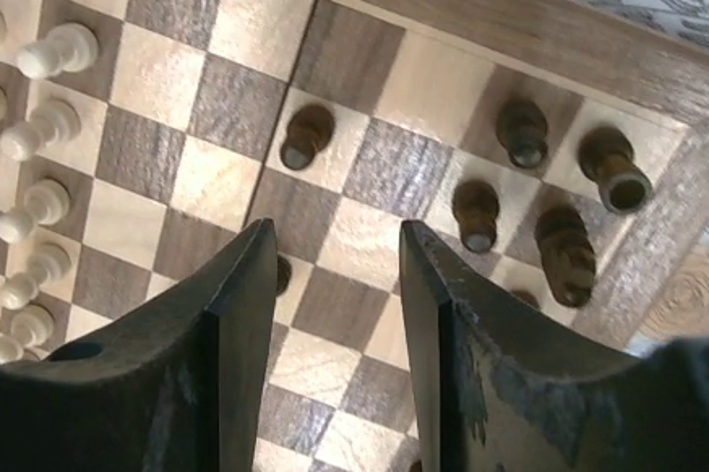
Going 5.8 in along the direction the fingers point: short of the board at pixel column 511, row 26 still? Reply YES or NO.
NO

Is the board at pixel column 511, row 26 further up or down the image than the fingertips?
up

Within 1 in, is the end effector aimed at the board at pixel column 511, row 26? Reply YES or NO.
NO

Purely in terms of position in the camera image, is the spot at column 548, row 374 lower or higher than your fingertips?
lower

